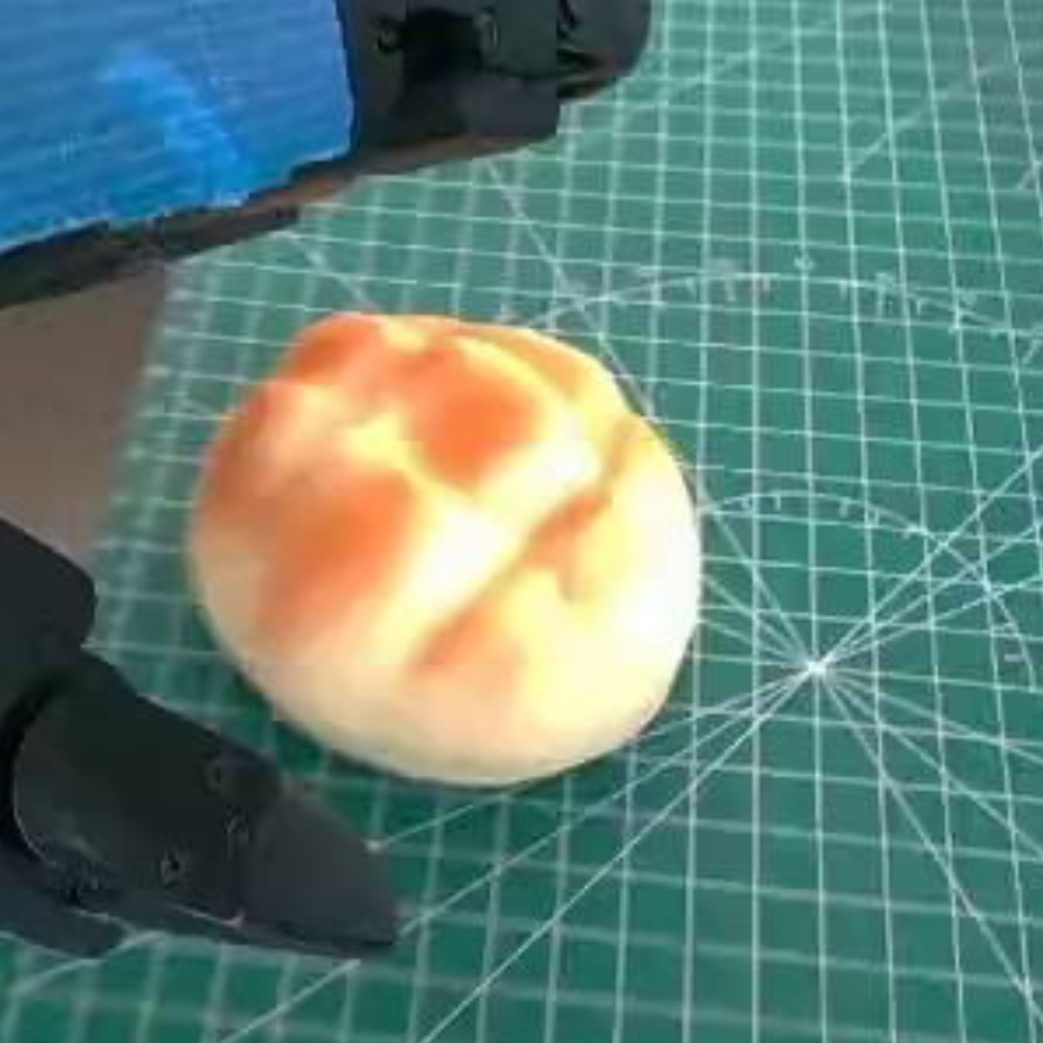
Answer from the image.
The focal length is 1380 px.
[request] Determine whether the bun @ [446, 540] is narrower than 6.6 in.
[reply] yes
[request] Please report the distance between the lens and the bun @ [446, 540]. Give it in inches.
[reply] 7.1 in
